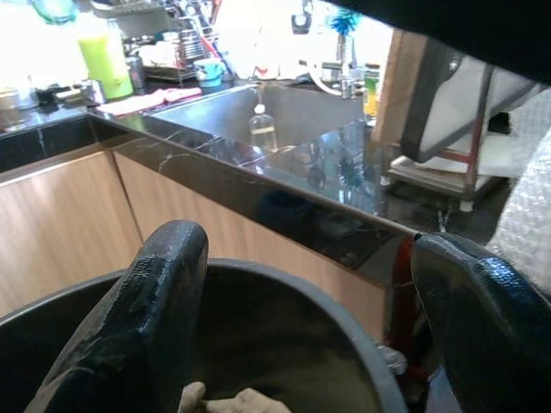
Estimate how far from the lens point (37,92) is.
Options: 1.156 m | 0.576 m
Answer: 1.156 m
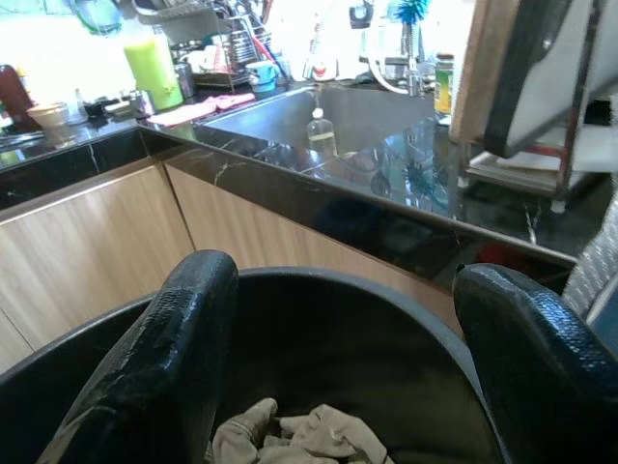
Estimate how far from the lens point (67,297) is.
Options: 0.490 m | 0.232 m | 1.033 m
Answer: 1.033 m
